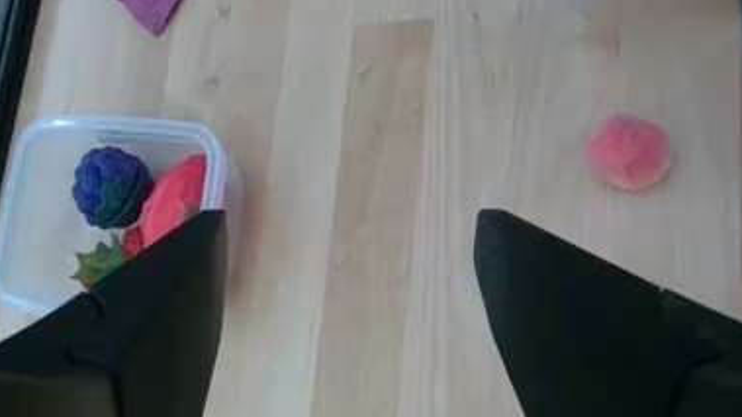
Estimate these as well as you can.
if the hand moves 600 millimeters straight ahead, does it still fall short of the container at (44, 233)
Yes or no?

No

Where is the container left-right relative to the gripper fingers, and how far?

From here, 184 millimeters to the left.

